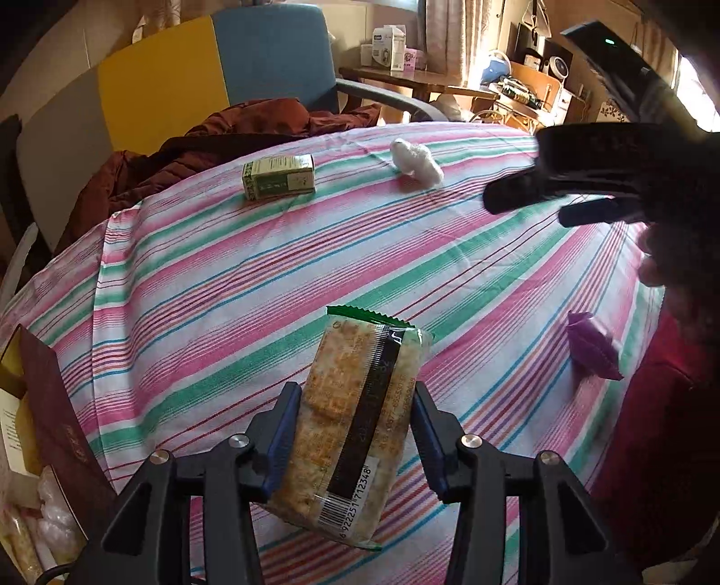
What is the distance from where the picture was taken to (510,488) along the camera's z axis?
62 mm

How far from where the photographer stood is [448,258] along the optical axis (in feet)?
0.70

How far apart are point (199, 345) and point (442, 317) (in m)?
0.16

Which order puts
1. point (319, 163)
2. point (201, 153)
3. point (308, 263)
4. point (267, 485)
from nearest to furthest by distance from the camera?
point (267, 485), point (308, 263), point (319, 163), point (201, 153)

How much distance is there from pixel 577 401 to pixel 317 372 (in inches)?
7.00

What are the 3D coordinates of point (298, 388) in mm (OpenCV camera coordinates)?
(-24, 31, 112)

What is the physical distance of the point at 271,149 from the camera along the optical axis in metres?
0.33

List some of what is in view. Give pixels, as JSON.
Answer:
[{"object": "open box", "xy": [27, 450]}]

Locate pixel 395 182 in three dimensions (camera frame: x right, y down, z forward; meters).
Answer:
(0.046, -0.145, 0.277)

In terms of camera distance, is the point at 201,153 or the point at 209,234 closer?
the point at 209,234

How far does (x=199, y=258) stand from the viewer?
0.20 m

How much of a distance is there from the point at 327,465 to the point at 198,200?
295mm

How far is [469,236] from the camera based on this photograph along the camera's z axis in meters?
0.23

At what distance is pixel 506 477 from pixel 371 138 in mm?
422

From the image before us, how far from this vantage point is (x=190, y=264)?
201 mm

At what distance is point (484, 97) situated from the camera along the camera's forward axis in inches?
30.78

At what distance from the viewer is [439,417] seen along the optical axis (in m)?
0.09

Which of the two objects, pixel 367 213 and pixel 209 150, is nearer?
pixel 367 213
